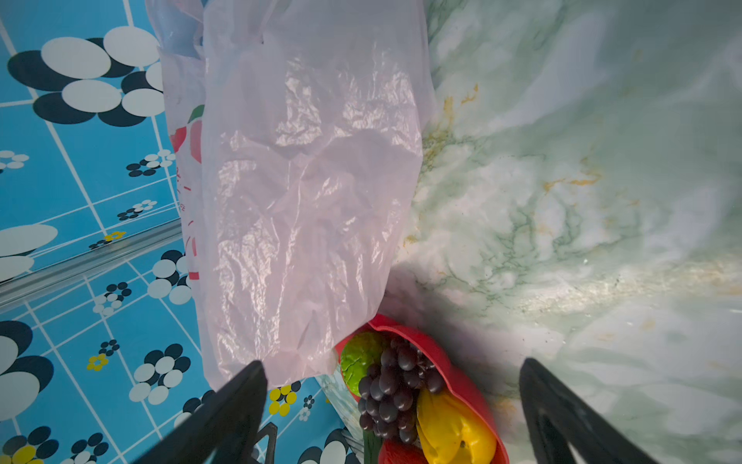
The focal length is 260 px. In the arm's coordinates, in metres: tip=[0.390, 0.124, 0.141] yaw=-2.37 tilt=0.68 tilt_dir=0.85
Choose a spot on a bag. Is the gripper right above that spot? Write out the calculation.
Bag: pixel (318, 87)
Where the gripper would land: (503, 229)
Offset right in the picture ≈ -0.097 m
Offset up in the picture ≈ 0.083 m
Picture right, in the arm's axes = (cos(yaw), sin(yaw)) = (cos(-2.37), sin(-2.37)) = (-0.717, -0.697)
Picture up, in the arm's axes = (-sin(yaw), cos(yaw)) = (0.697, -0.717)
Move = offset right * picture right + offset up * picture up = -0.097 * (-0.717, -0.697) + 0.083 * (0.697, -0.717) = (0.127, 0.008) m
New position = tip + move = (0.390, 0.124) + (0.127, 0.008) = (0.517, 0.132) m
Length of the move = sqrt(0.127^2 + 0.008^2) = 0.127 m
Lined up (within 0.02 m)? 0.127 >= 0.02, so no
